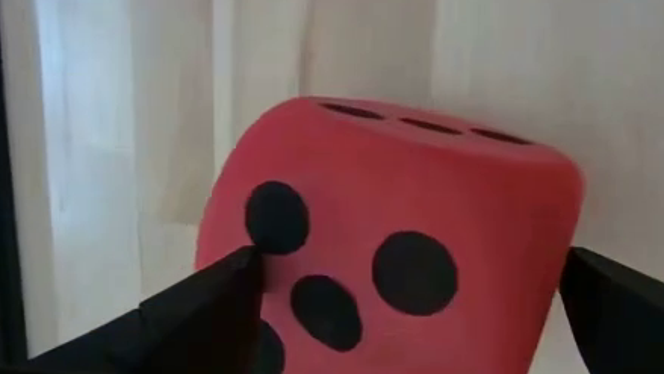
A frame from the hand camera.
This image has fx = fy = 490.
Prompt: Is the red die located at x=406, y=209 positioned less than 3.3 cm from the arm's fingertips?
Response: yes

